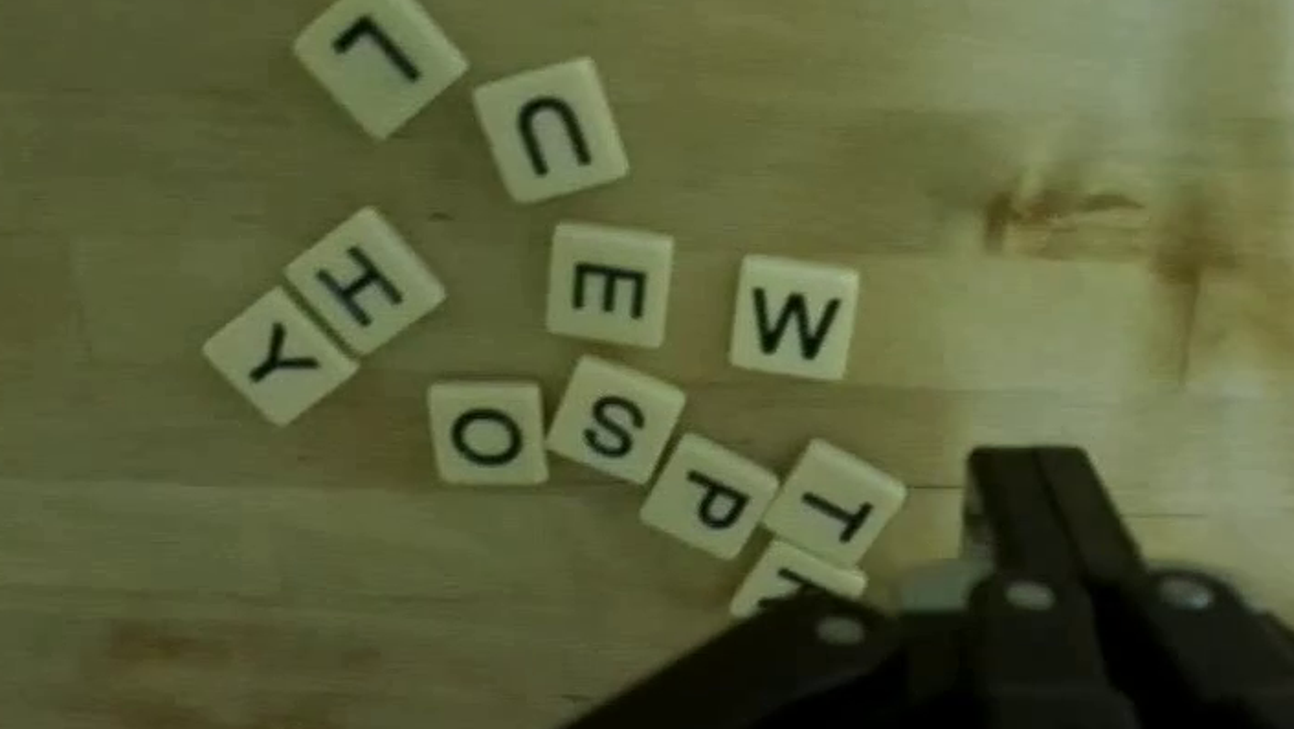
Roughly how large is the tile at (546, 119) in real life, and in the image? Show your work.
Actual size ≈ 1.8 cm
Endpoints: (531, 72), (571, 193)
Size in pixels = √((571 - 531)² + (193 - 72)²) = 127 px
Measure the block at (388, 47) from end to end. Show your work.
Actual size ≈ 1.9 cm
Endpoints: (332, 94), (427, 15)
Size in pixels = √((427 - 332)² + (94 - 15)²) = 124 px
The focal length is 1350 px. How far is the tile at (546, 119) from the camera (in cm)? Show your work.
Distance from the camera = focal length · actual size / size in pixels = 1350 · 1.8 / 127 = 19.1 cm
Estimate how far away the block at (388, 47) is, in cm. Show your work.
Distance from the camera = focal length · actual size / size in pixels = 1350 · 1.9 / 124 = 20.7 cm
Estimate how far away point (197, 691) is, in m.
0.260
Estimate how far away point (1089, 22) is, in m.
0.195
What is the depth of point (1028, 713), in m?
0.101
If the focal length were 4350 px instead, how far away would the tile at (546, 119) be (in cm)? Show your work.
Distance from the camera = focal length · actual size / size in pixels = 4350 · 1.8 / 127 = 61.7 cm
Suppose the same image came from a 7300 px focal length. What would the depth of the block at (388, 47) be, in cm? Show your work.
Distance from the camera = focal length · actual size / size in pixels = 7300 · 1.9 / 124 = 111.9 cm
